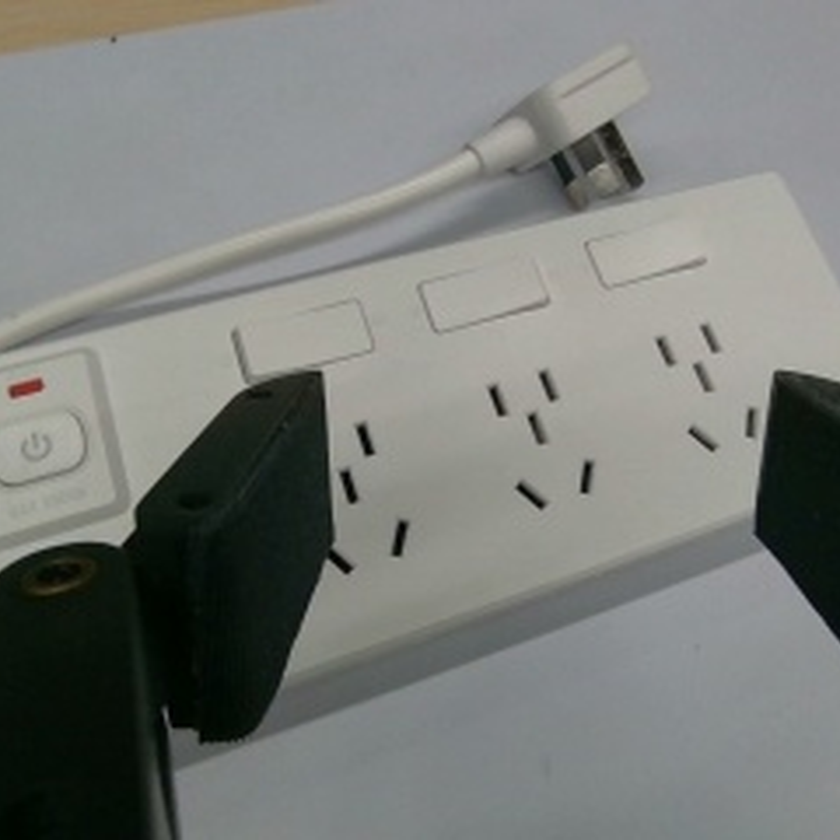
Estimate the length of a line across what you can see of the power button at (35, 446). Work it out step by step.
Actual span ≈ 1.2 cm
Edges: (28, 421), (44, 475)
Span in the image = √((44 - 28)² + (475 - 421)²) = 56 px
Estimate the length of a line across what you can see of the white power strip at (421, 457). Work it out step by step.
Actual span ≈ 8.5 cm
Edges: (374, 265), (463, 622)
Span in the image = √((463 - 374)² + (622 - 265)²) = 368 px
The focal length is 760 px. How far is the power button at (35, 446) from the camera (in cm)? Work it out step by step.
Depth = focal length × actual span / span in the image = 760 × 1.2 / 56 = 16.3 cm
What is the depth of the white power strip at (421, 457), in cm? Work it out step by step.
Depth = focal length × actual span / span in the image = 760 × 8.5 / 368 = 17.6 cm
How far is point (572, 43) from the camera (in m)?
0.244
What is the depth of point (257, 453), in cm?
8.4
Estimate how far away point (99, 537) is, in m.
0.153
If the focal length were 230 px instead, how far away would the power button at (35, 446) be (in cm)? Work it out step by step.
Depth = focal length × actual span / span in the image = 230 × 1.2 / 56 = 4.9 cm
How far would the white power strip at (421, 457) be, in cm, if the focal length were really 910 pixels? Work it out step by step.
Depth = focal length × actual span / span in the image = 910 × 8.5 / 368 = 21.0 cm
